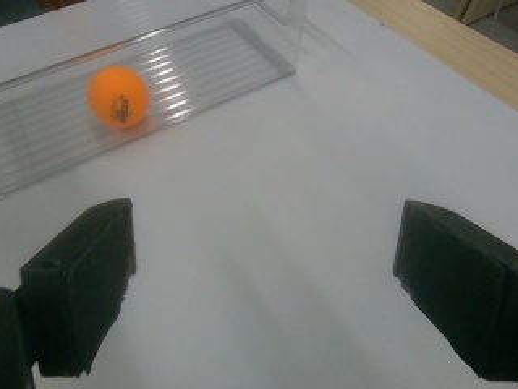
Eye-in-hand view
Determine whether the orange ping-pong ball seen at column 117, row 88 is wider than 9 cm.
nope
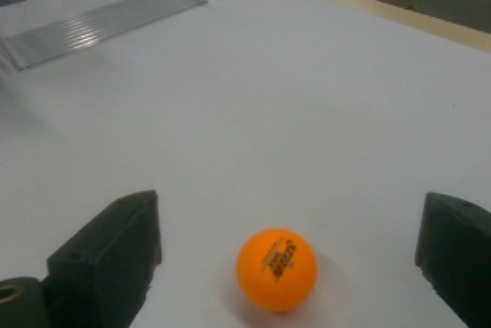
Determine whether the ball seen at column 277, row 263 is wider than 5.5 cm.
nope
